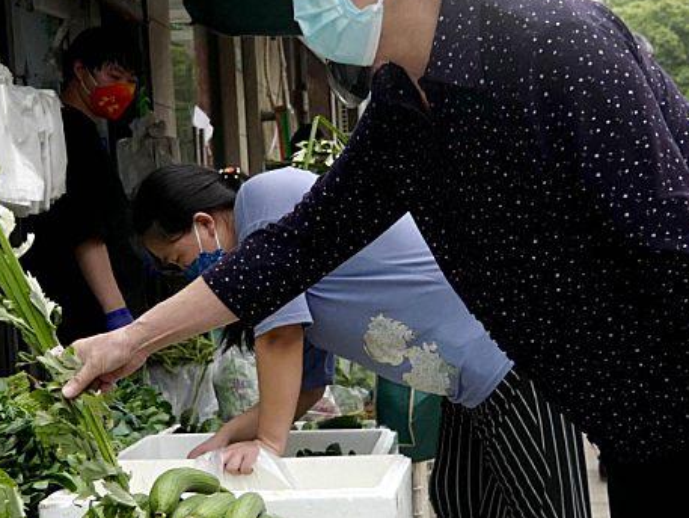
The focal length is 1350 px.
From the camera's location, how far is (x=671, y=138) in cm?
218

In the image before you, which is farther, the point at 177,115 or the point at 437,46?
the point at 177,115

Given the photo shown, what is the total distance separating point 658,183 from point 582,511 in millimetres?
1601

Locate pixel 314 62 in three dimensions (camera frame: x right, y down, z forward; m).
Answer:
(-0.41, -2.62, 18.26)

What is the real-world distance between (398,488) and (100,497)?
101 cm

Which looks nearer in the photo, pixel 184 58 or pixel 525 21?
pixel 525 21

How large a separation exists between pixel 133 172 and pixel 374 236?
15.8ft

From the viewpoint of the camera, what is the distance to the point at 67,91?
5471 mm

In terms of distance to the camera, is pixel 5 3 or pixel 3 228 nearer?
pixel 3 228

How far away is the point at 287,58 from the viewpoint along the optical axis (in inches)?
615

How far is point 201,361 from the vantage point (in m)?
5.56

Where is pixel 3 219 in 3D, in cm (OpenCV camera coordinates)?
(-59, -7, 231)

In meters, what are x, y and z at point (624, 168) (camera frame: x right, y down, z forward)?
(0.43, -0.14, 2.11)

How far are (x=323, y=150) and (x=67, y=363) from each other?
144 inches

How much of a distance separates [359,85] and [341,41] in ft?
22.0

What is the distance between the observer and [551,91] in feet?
7.10

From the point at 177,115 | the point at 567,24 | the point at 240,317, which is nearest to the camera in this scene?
the point at 567,24

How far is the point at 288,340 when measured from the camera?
3368 mm

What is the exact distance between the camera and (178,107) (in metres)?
9.14

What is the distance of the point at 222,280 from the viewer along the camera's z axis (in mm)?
2588

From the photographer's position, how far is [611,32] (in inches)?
87.3

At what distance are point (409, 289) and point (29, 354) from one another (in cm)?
132

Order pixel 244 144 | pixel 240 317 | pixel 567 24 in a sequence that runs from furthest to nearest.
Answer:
pixel 244 144 → pixel 240 317 → pixel 567 24
